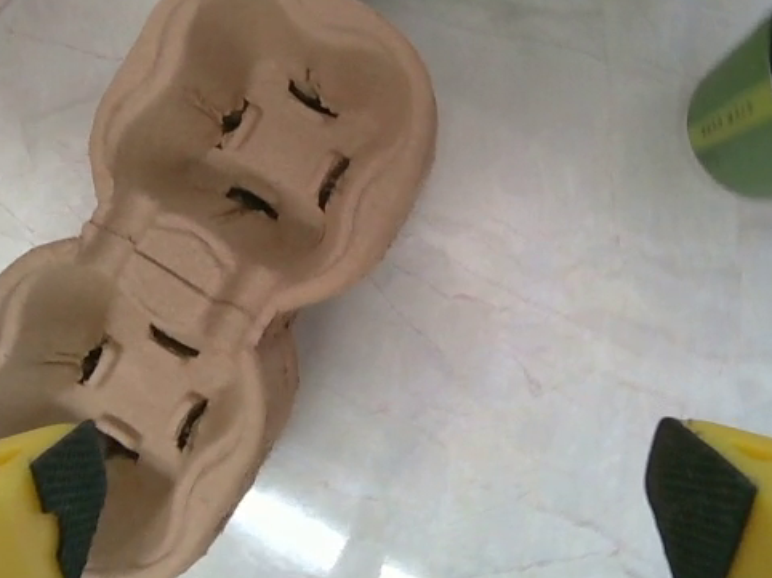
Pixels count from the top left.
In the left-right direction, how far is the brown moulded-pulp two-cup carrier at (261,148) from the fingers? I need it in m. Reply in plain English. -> Measured left/right from the fingertips, the brown moulded-pulp two-cup carrier at (261,148) sits 0.04 m to the left.
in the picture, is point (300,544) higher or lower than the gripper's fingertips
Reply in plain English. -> Point (300,544) is lower in the picture.
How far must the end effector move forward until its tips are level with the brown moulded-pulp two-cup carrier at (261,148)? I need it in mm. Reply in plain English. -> Ignoring sideways offset, the brown moulded-pulp two-cup carrier at (261,148) is ahead of the fingertips along the gripper's pointing direction by 170 mm.
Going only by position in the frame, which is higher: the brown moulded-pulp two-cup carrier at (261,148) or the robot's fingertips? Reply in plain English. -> In the frame, the brown moulded-pulp two-cup carrier at (261,148) appears higher than the robot's fingertips.
